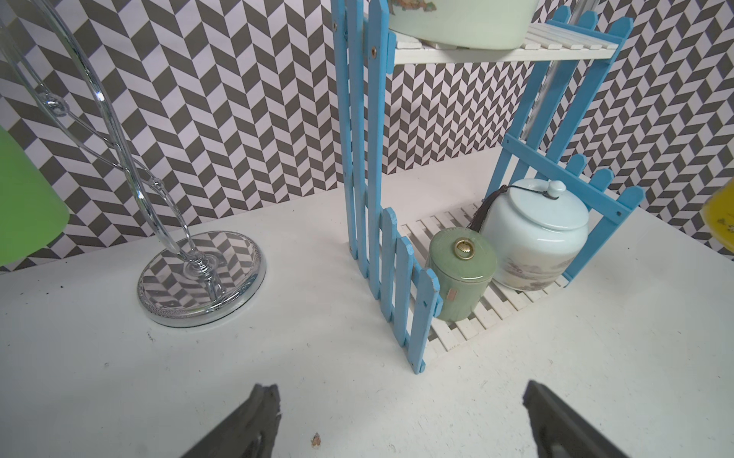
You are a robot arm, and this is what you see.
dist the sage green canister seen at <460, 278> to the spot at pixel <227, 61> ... 39.4 cm
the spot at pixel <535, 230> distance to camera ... 32.0 cm
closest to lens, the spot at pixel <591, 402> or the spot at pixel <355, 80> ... the spot at pixel <355, 80>
